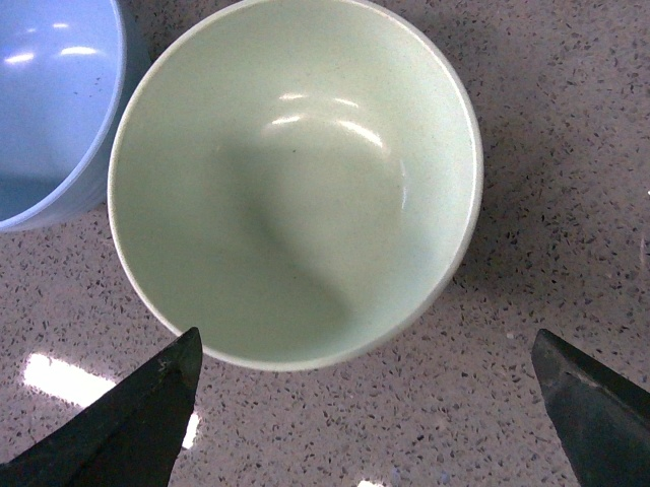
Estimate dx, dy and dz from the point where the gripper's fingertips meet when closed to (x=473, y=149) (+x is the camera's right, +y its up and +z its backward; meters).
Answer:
(0.038, 0.053, -0.025)

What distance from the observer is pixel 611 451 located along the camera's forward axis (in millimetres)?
76

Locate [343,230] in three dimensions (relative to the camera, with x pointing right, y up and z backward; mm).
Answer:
(9, 8, -190)

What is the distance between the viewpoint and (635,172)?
168mm

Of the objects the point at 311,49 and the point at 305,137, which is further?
the point at 305,137

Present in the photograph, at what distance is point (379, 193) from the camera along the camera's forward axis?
0.613 ft

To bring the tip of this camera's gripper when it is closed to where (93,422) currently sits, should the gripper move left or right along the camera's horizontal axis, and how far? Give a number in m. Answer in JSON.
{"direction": "left", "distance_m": 0.046}

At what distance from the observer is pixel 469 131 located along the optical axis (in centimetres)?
12.7

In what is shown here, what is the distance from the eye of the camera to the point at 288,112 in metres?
0.19

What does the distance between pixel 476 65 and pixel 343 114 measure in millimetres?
65

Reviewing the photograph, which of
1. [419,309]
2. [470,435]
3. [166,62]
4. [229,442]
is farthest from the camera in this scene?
[229,442]

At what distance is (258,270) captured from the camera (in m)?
0.19

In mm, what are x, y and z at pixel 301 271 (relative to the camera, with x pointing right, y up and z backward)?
(-12, -11, -193)

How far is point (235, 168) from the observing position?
0.20 metres

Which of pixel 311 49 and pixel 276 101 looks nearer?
pixel 311 49

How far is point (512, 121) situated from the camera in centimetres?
18.0

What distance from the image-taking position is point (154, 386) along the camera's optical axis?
7.6cm

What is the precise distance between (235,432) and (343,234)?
0.354 ft

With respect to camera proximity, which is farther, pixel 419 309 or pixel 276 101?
pixel 276 101

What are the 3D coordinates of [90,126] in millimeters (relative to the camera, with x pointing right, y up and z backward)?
(-130, 68, -221)

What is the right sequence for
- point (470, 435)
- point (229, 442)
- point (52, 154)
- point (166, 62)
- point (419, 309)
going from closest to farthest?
point (419, 309), point (166, 62), point (470, 435), point (229, 442), point (52, 154)

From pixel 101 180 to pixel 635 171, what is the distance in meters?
0.23

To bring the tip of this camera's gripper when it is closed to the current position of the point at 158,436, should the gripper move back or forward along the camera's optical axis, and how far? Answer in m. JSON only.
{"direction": "back", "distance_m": 0.022}

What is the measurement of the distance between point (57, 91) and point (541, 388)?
0.890 ft

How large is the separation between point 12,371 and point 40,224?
103 mm

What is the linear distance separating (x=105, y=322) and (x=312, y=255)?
0.383 feet

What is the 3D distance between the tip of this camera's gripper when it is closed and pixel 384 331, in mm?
29
